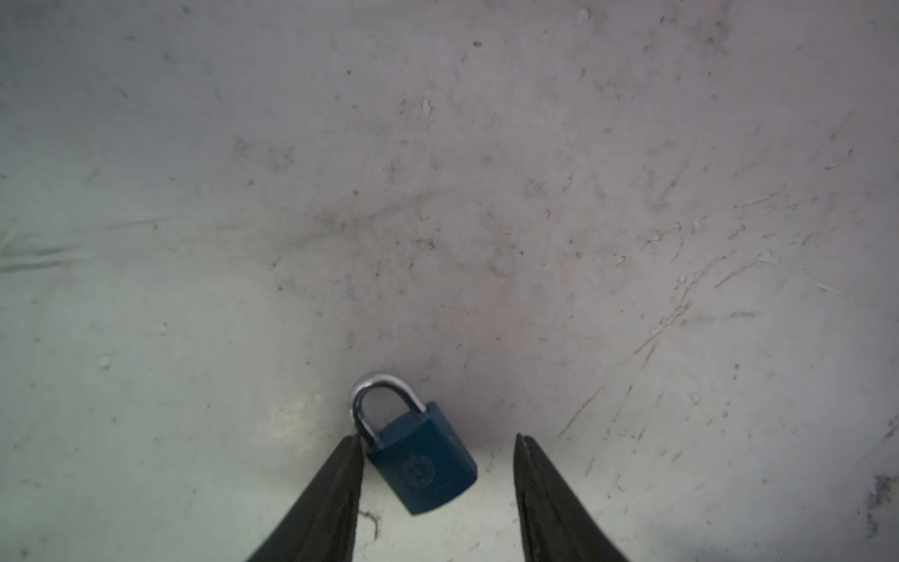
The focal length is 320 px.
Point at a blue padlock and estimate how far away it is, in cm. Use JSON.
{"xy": [419, 457], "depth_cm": 9.1}
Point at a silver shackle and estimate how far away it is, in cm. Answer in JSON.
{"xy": [382, 379], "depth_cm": 9.8}
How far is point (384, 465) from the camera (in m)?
0.09
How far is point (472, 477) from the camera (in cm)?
9.4
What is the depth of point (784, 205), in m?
0.11
